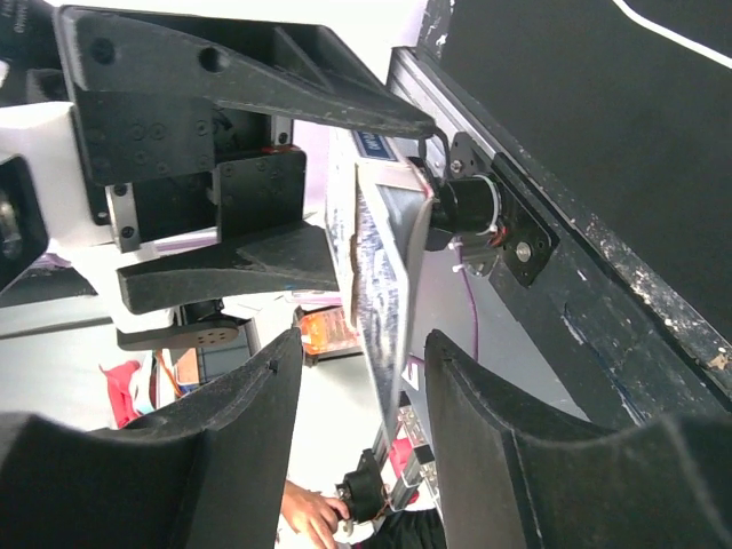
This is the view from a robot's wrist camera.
> how far is the surface at x=603, y=119 from the surface at x=79, y=240 in real life
In cm, please.
36.0 cm.
> the depth at the surface at x=603, y=119 in cm?
34.5 cm.
> Camera-wise, the surface at x=647, y=124 or the surface at x=359, y=36, which is closer?
The surface at x=647, y=124.
> depth of the surface at x=463, y=464
In cm, please.
8.9 cm.
> depth of the surface at x=79, y=240
In cm, please.
18.5 cm.
